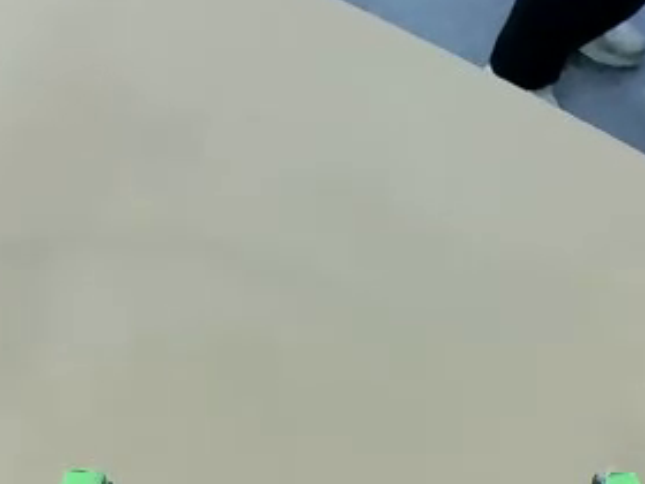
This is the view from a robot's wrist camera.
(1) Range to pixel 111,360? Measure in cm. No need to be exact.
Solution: Approx. 67 cm
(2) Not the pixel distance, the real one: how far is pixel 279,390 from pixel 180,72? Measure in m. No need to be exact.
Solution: Approx. 0.32 m
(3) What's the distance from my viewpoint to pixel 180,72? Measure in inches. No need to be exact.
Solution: Approx. 31 in
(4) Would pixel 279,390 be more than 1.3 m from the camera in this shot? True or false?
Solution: False
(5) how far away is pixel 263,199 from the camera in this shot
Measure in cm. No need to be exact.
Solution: Approx. 73 cm
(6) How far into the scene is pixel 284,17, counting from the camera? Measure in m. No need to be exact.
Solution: Approx. 0.81 m
